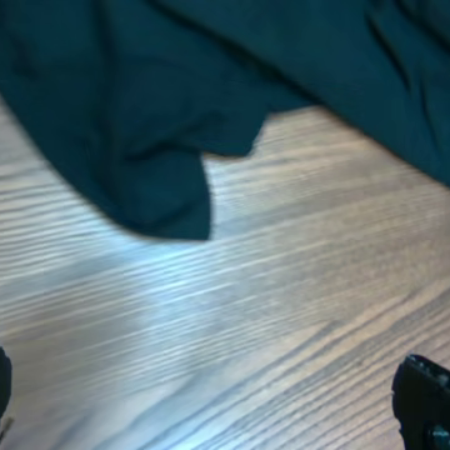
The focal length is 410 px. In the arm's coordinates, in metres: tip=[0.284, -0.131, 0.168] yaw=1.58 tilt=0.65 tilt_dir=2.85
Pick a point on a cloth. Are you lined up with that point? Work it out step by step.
Cloth: pixel (141, 83)
Where the gripper would land if lowered straight down: (143, 319)
Gap right in the image ≈ -0.009 m
Gap up in the image ≈ 0.150 m
Image right, in the arm's axes = (cos(yaw), sin(yaw)) = (cos(1.58), sin(1.58)) = (-0.009, 1.000)
Image up, in the arm's axes = (-sin(yaw), cos(yaw)) = (-1.000, -0.009)
Move = gap right × image right + gap up × image up = -0.009 × (-0.009, 1.000) + 0.150 × (-1.000, -0.009) = (-0.150, -0.010) m
Goal = tip + move = (0.284, -0.131) + (-0.150, -0.010) = (0.134, -0.141) m
Length of the move = √((-0.150)² + (-0.010)²) = 0.150 m
Lined up (within 0.02 m)? 0.150 ≥ 0.02, so no
